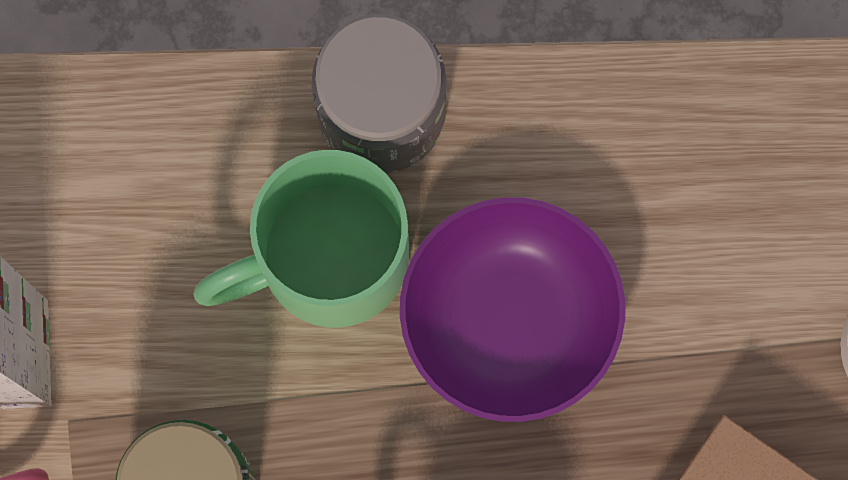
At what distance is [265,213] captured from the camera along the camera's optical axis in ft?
5.173

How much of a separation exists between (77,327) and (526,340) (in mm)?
235

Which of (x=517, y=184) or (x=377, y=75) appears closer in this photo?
(x=377, y=75)

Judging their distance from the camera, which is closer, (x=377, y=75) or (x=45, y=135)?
(x=377, y=75)

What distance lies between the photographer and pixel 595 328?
5.296 ft

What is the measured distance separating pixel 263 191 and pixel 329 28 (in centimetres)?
93.7

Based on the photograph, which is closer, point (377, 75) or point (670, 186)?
point (377, 75)

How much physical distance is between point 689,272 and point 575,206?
69mm

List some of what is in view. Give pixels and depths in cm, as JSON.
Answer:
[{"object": "jar", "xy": [380, 91], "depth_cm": 154.0}]

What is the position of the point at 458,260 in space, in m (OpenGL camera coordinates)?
(0.018, -0.011, -1.624)

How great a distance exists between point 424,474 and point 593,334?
11.4 cm

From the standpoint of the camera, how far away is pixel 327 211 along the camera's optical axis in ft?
5.363

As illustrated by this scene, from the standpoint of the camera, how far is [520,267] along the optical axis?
162.9cm

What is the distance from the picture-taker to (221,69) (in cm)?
164.9

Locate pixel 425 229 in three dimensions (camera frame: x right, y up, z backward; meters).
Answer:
(0.001, 0.006, -1.637)

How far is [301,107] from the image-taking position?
164.6cm

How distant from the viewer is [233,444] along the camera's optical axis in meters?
1.546

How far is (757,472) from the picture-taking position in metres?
1.580
